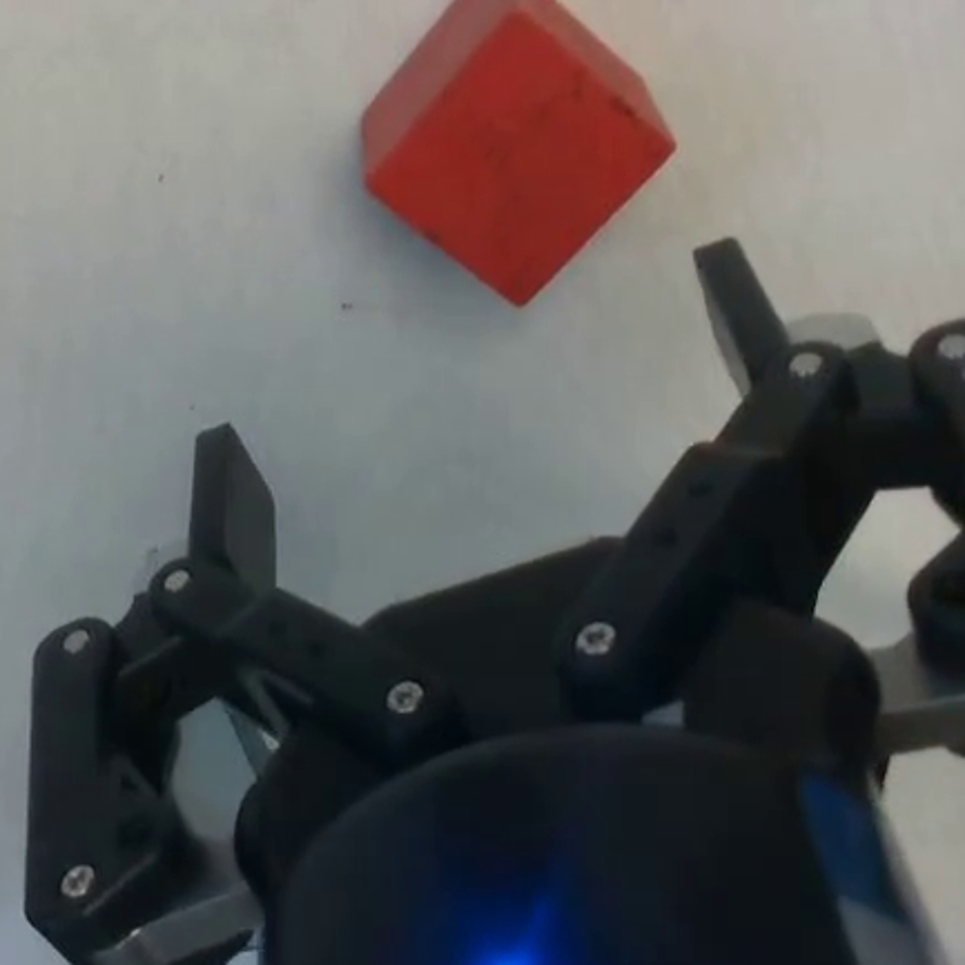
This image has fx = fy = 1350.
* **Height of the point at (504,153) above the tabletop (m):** 0.051
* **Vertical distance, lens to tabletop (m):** 0.343
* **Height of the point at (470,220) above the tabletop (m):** 0.051
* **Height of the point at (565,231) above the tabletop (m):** 0.050
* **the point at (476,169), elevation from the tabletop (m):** 0.051
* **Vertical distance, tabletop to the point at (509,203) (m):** 0.051
